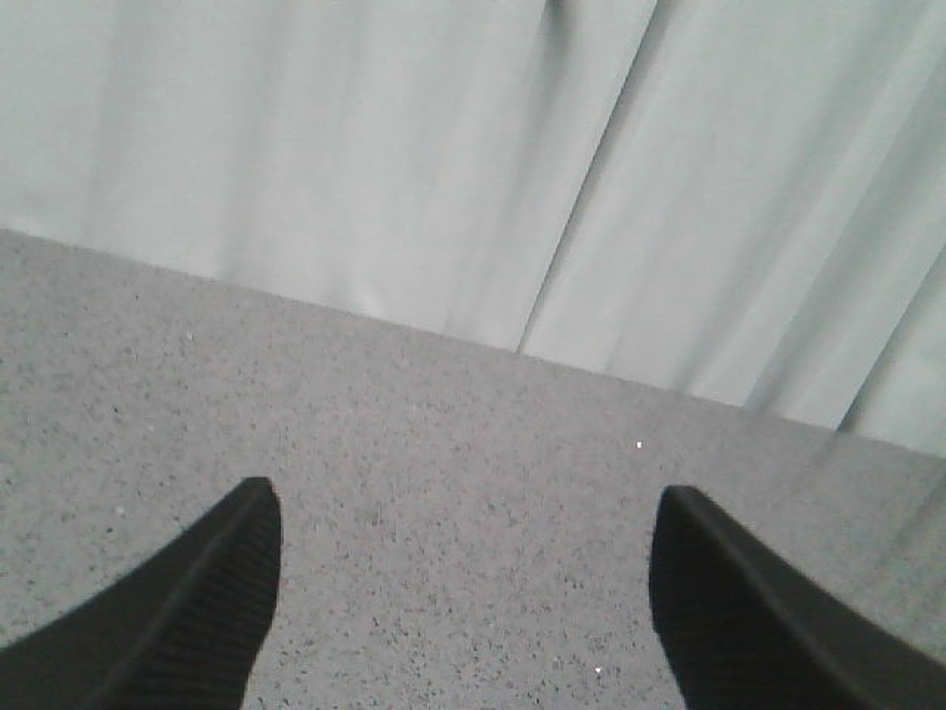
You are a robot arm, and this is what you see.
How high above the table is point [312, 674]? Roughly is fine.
Measured up from the table, point [312, 674] is at 0.00 meters.
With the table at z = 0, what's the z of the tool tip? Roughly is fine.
To bring its tips level with the table, the hand must descend 0.20 meters.
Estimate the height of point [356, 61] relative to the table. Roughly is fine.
Measured up from the table, point [356, 61] is at 0.18 meters.
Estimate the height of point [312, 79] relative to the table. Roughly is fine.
Point [312, 79] is 0.16 meters above the table.
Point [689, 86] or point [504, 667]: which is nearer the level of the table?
Of point [689, 86] and point [504, 667], point [504, 667] is lower.
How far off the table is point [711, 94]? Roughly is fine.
Relative to the table, the height of point [711, 94] is 0.26 meters.
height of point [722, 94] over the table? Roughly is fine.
Measured up from the table, point [722, 94] is at 0.26 meters.
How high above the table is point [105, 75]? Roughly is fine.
Point [105, 75] is 0.13 meters above the table.
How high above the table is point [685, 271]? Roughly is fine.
Point [685, 271] is 0.11 meters above the table.
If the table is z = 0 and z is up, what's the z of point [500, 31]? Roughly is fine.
Measured up from the table, point [500, 31] is at 0.24 meters.
